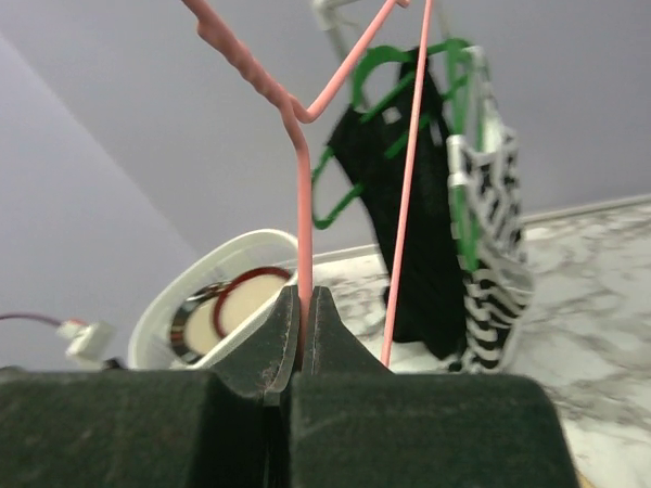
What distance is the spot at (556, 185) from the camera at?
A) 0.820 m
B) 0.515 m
A
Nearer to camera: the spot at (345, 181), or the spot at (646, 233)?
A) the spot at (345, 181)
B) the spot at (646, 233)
B
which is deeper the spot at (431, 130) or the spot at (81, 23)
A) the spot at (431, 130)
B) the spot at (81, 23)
B
